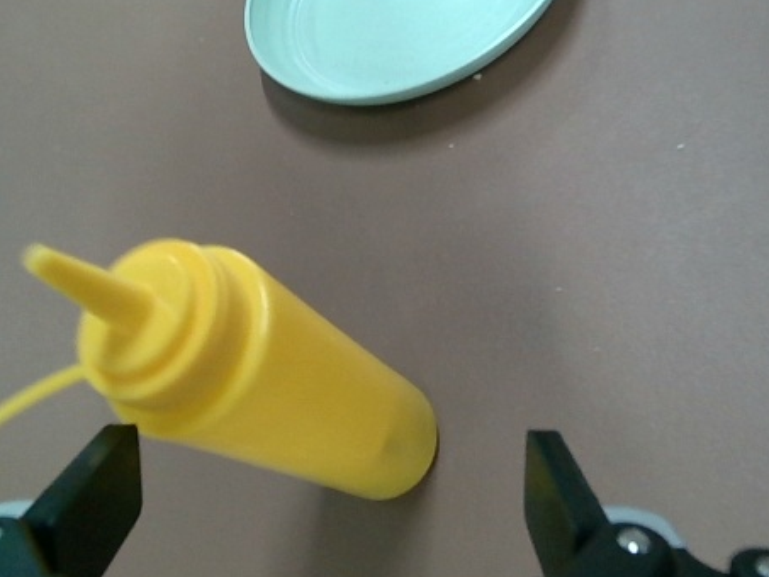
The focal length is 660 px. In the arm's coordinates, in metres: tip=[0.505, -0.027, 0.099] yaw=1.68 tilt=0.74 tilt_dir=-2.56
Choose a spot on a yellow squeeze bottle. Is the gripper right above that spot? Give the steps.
Yellow squeeze bottle: pixel (206, 355)
Where the gripper would land: (458, 488)
Error right in the image ~ -0.007 m
Error up in the image ~ 0.010 m
Image right, in the arm's axes = (cos(yaw), sin(yaw)) = (cos(1.68), sin(1.68)) = (-0.109, 0.994)
Image up, in the arm's axes = (-sin(yaw), cos(yaw)) = (-0.994, -0.109)
Move = error right * image right + error up * image up = -0.007 * (-0.109, 0.994) + 0.010 * (-0.994, -0.109) = (-0.009, -0.008) m
Target = tip + move = (0.505, -0.027) + (-0.009, -0.008) = (0.496, -0.035) m
Distance to move = sqrt((-0.009)**2 + (-0.008)**2) = 0.012 m
Lined up (within 0.02 m)? 0.012 < 0.02, so yes
